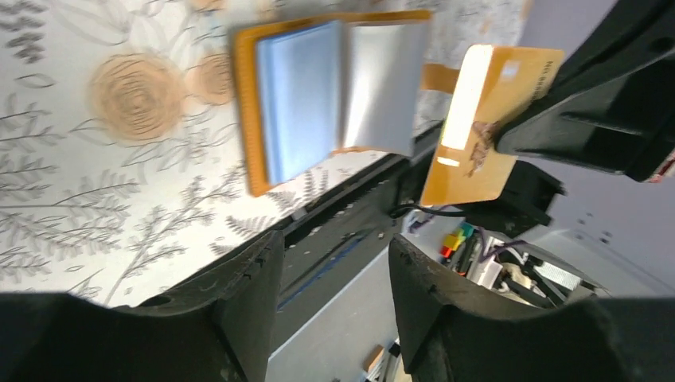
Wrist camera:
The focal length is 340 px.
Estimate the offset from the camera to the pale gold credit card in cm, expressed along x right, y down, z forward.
(7.7, -5.6, 15.6)
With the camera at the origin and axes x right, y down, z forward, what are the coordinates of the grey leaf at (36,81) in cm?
(-10.8, -4.0, 12.1)
